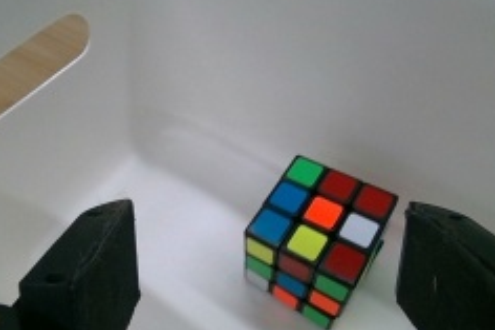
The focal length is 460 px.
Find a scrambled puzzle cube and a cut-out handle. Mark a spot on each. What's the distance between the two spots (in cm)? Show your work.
Scrambled puzzle cube: at (315, 232), depth ≈ 21.3 cm
Cut-out handle: at (28, 66), depth ≈ 38.7 cm
Gap in the image plane ≈ 25.2 cm
Depth gap = 38.7 - 21.3 = 17.4 cm
Straight-line distance = √(gap in the image plane² + depth gap²) = √(25.2² + 17.4²) = 30.6 cm
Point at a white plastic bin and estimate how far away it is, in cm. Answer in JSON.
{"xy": [487, 106], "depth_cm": 18.9}
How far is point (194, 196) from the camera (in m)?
0.301
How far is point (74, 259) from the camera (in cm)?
7.8
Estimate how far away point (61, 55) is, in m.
0.391
